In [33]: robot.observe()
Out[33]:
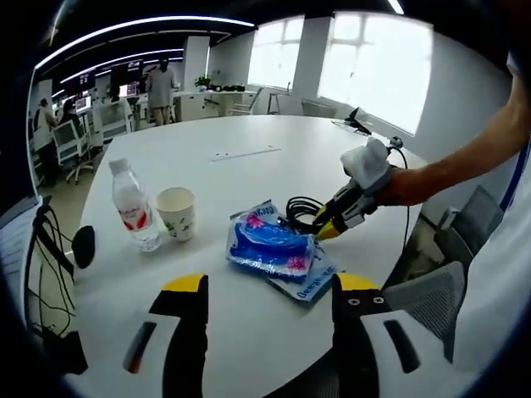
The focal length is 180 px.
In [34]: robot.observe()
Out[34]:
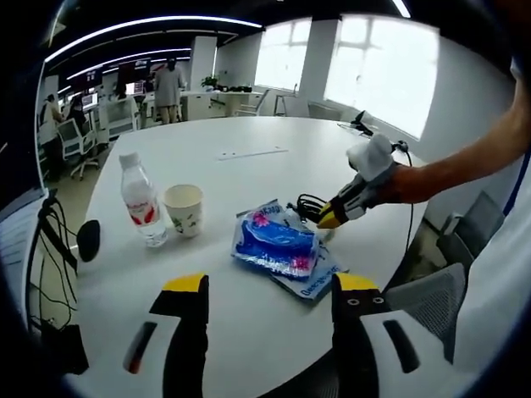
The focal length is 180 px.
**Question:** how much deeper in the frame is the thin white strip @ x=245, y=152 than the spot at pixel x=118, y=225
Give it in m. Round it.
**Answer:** Along the optical axis, the thin white strip @ x=245, y=152 is offset behind the spot at pixel x=118, y=225 by 0.3 metres.

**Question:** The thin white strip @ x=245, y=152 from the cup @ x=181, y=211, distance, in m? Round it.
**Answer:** The segment joining the thin white strip @ x=245, y=152 and the cup @ x=181, y=211 has a length of 0.4 metres.

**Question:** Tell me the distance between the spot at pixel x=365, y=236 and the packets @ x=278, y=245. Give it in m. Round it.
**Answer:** The direct distance between the spot at pixel x=365, y=236 and the packets @ x=278, y=245 works out to 0.2 metres.

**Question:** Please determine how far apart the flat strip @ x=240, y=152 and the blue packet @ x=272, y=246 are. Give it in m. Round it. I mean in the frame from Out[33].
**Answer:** A string stretched from the flat strip @ x=240, y=152 to the blue packet @ x=272, y=246 would measure 0.4 metres.

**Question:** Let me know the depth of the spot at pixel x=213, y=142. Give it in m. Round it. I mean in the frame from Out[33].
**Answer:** Looking through the camera, the spot at pixel x=213, y=142 is about 0.7 metres away.

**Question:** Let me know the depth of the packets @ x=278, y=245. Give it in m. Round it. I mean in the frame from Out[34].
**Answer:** The picture puts the packets @ x=278, y=245 at a depth of 0.3 metres.

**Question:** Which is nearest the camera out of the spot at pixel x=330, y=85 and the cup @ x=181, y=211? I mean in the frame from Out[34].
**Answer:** Of the spot at pixel x=330, y=85 and the cup @ x=181, y=211, the camera is closer to the cup @ x=181, y=211.

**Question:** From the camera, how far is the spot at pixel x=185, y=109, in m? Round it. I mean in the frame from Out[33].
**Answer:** The spot at pixel x=185, y=109 sits 2.7 metres from the camera.

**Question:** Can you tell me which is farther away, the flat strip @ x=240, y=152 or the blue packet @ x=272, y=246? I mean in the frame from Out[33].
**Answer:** For the flat strip @ x=240, y=152 versus the blue packet @ x=272, y=246, the deeper object is the flat strip.

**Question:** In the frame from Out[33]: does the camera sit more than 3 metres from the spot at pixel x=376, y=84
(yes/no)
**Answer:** No.

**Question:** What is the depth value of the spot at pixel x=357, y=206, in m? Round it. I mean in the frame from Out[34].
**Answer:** From the look of it, the spot at pixel x=357, y=206 is 0.3 metres from the camera.

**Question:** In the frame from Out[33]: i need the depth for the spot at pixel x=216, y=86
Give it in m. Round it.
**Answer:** Seen from the camera, the spot at pixel x=216, y=86 lies at a depth of 3.2 metres.

